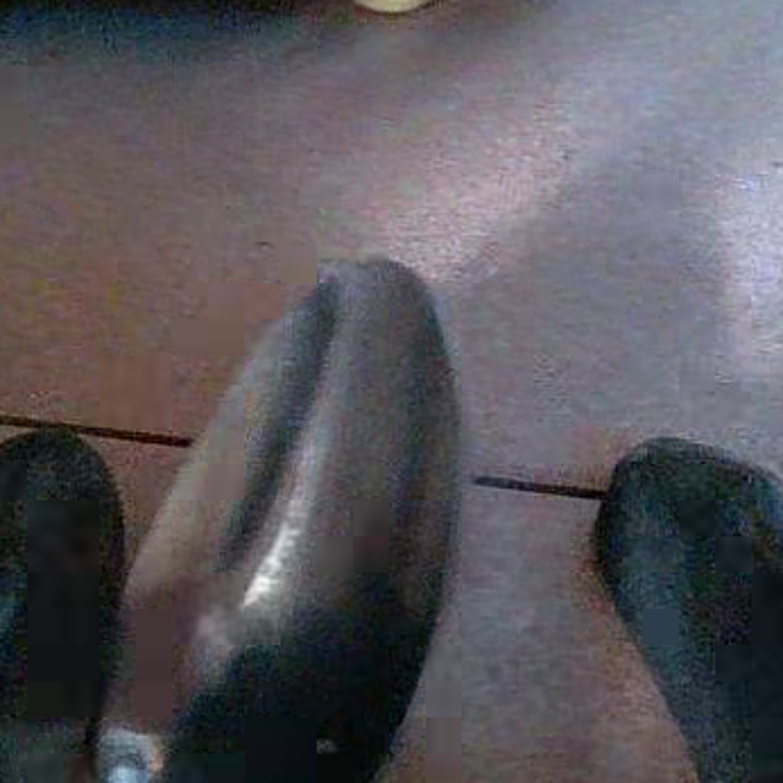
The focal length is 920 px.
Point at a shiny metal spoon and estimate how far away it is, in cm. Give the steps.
Location: (284, 603)
Endpoints: (127, 613), (419, 676)
Span in pixels = √((419 − 127)² + (676 − 613)²) = 299 px
True span ≈ 2.8 cm
Depth = focal length × true span ÷ span in pixels = 920 × 2.8 ÷ 299 = 8.6 cm
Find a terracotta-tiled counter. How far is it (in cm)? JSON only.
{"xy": [274, 193], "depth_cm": 16.0}
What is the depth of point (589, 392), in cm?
13.0
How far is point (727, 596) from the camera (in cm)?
8.3
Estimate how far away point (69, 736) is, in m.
0.084
